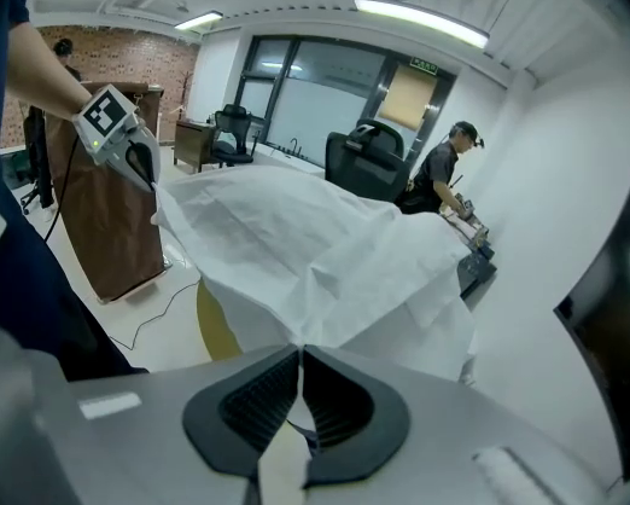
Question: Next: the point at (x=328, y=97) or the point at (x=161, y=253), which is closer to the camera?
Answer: The point at (x=161, y=253) sits closer.

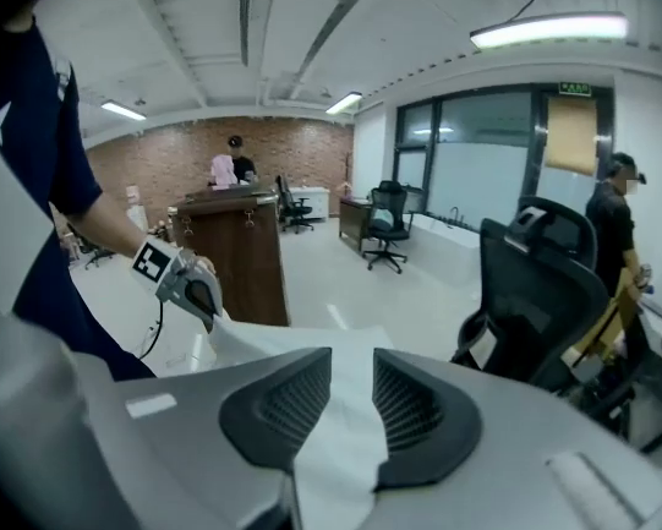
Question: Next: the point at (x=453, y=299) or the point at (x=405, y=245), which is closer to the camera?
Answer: The point at (x=453, y=299) sits closer.

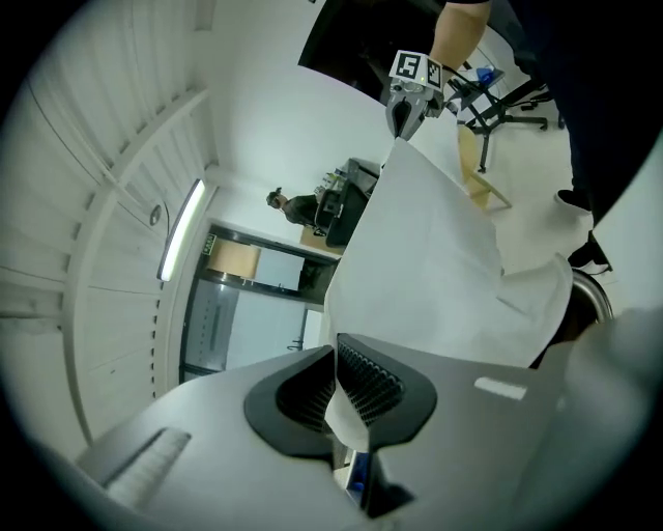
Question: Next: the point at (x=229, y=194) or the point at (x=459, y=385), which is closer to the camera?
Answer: The point at (x=459, y=385) sits closer.

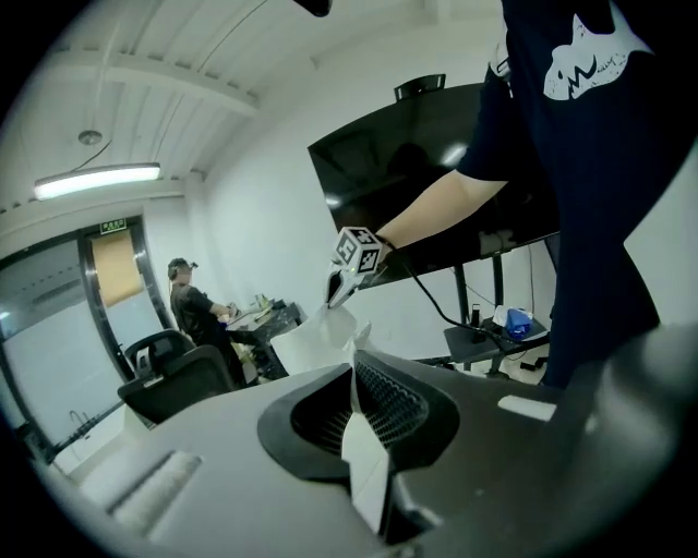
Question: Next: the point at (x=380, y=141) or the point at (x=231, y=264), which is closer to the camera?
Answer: The point at (x=380, y=141) sits closer.

